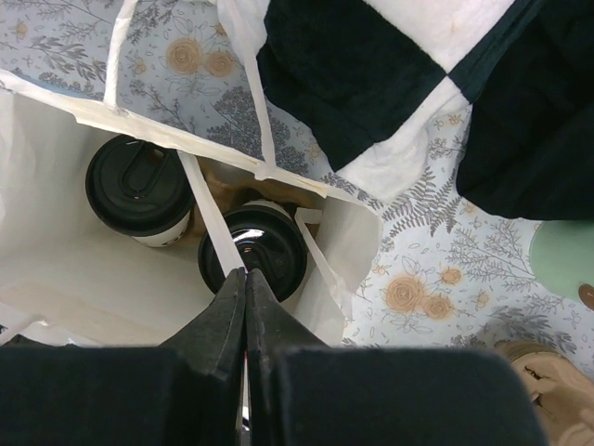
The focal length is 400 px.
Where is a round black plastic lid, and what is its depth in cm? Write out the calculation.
Location: (139, 194)
Edge pixels: (88, 172), (191, 205)
Apparent size = √((191 − 88)² + (205 − 172)²) = 108 px
Real size ≈ 8.5 cm
Depth = focal length × real size ÷ apparent size = 400 × 8.5 ÷ 108 = 31.5 cm
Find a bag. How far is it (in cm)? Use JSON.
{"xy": [24, 255], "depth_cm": 27.8}
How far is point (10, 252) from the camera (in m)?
0.27
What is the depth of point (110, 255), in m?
0.35
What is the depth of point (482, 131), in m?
0.41
